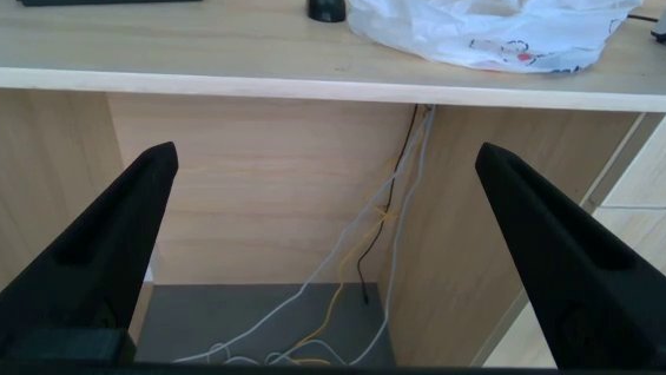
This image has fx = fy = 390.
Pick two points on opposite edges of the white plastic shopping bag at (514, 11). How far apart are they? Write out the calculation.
Real size ≈ 32.2 cm
Endpoints: (350, 11), (628, 11)
Size in the image = 628 - 350 = 278 px
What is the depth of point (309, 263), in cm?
124.9
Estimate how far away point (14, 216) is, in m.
0.597
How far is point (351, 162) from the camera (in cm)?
100.2
